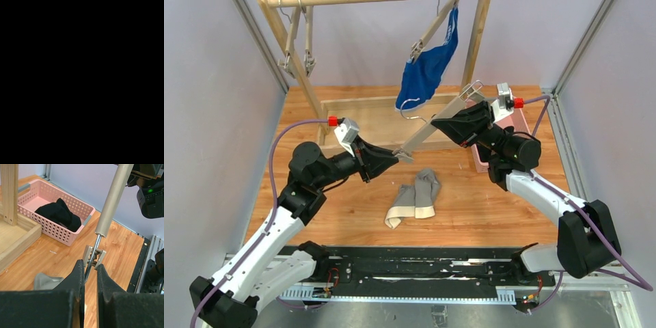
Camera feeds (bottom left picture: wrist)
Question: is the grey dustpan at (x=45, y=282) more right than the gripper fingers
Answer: No.

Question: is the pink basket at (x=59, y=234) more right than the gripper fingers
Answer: No.

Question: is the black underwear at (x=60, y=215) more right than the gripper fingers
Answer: No.

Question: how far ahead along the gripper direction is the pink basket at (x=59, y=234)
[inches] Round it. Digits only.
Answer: 12

